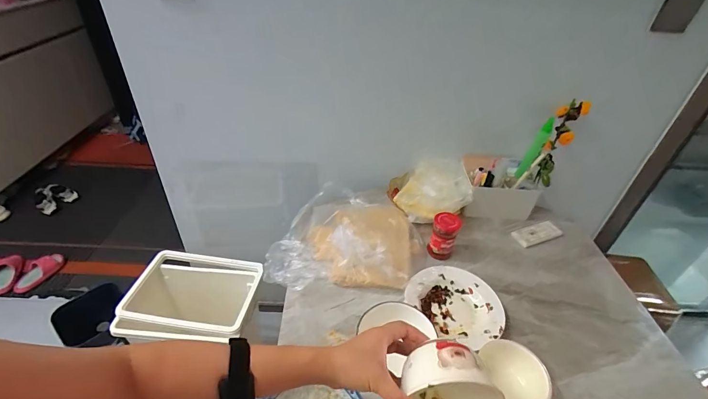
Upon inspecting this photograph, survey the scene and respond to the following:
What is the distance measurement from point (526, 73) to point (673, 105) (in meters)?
0.405

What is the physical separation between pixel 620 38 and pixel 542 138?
36.8 centimetres

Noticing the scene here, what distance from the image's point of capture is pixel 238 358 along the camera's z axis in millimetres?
388

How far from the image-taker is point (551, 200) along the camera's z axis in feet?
4.113

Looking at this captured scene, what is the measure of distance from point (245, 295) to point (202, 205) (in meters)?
0.353

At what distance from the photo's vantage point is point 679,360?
0.710 m

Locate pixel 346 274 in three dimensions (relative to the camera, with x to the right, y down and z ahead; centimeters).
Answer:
(-1.7, 17.5, 82.1)

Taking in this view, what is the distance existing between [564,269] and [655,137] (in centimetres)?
54.1

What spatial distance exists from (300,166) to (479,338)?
0.739 meters

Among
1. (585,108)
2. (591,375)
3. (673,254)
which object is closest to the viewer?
(591,375)

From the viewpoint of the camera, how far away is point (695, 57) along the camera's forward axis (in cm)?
90.0

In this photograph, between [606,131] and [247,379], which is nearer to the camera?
[247,379]

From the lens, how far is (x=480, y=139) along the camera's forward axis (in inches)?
46.86

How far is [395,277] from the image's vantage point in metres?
0.801

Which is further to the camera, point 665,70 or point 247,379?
point 665,70

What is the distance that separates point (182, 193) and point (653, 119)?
149.9 cm

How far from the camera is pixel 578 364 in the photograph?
70.5 centimetres

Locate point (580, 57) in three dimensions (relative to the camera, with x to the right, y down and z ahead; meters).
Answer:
(0.656, -0.411, 1.009)

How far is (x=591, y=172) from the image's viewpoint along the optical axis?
3.827ft

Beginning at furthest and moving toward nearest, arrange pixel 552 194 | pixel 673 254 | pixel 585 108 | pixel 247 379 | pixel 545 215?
pixel 673 254, pixel 552 194, pixel 545 215, pixel 585 108, pixel 247 379

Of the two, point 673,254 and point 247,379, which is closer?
point 247,379

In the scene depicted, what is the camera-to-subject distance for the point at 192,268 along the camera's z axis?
3.807ft

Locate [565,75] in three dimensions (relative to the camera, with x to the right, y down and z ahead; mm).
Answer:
(635, -372, 1045)
